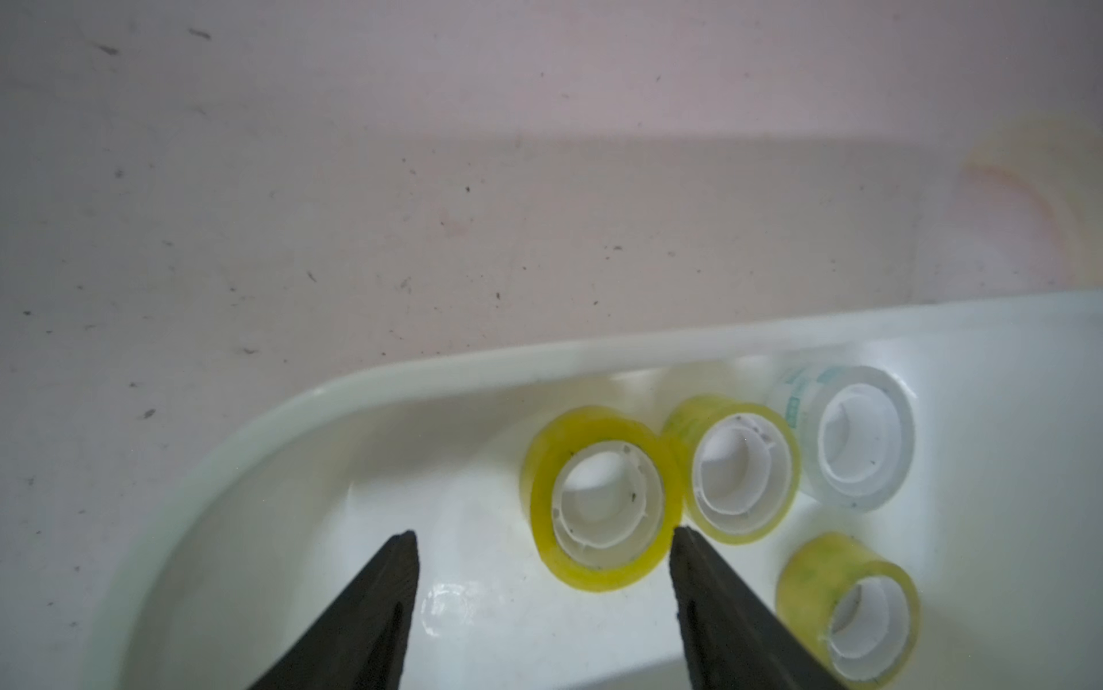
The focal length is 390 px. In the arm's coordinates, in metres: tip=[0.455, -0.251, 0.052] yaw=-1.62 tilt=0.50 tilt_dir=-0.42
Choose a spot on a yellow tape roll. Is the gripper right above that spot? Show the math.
Yellow tape roll: pixel (825, 595)
Spot straight below the gripper: (534, 524)
Error right in the image ≈ 0.105 m
Error up in the image ≈ -0.035 m
Image right, in the arm's axes = (cos(yaw), sin(yaw)) = (cos(-1.62), sin(-1.62)) = (-0.049, -0.999)
Image up, in the arm's axes = (-sin(yaw), cos(yaw)) = (0.999, -0.049)
Move = error right × image right + error up × image up = 0.105 × (-0.049, -0.999) + (-0.035) × (0.999, -0.049) = (-0.040, -0.103) m
Target = tip + move = (0.455, -0.251) + (-0.040, -0.103) = (0.415, -0.354) m
Length of the move = √((-0.040)² + (-0.103)²) = 0.110 m
Lined up (within 0.02 m)? 0.110 ≥ 0.02, so no
